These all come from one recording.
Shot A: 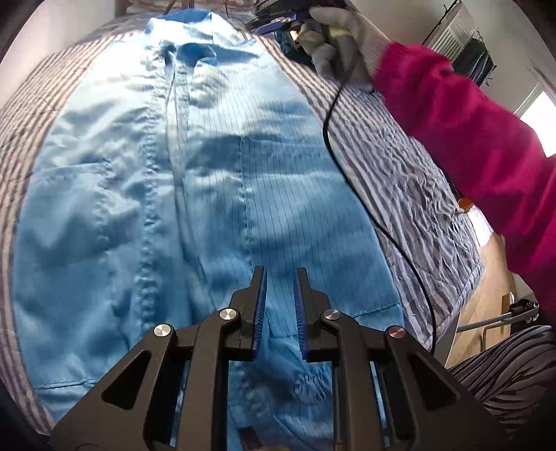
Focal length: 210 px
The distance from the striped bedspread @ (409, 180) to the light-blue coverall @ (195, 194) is 31.9 cm.
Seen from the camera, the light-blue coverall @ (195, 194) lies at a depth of 14.4 cm.
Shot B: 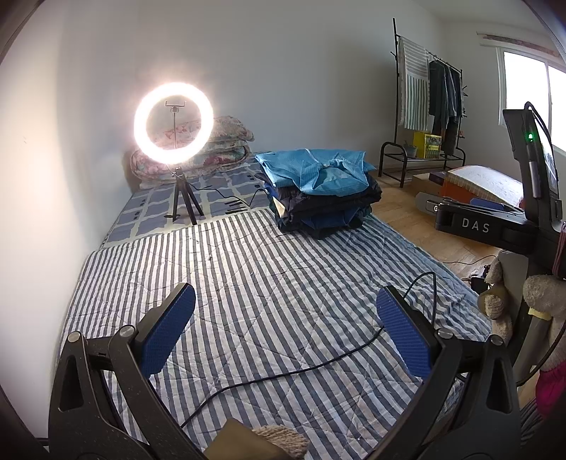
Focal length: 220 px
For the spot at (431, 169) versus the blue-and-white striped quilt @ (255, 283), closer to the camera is the blue-and-white striped quilt @ (255, 283).
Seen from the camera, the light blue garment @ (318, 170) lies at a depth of 58.6 cm.
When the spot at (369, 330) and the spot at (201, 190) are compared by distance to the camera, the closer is the spot at (369, 330).
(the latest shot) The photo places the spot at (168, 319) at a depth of 7.7 cm.
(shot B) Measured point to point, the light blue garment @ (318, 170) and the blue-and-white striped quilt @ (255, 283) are 34.4 cm apart.
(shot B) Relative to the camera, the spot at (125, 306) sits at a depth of 37.5 cm.
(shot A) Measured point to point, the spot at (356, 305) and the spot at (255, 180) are 12.6 cm apart.
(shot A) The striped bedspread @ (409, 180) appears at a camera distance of 30.0 cm.
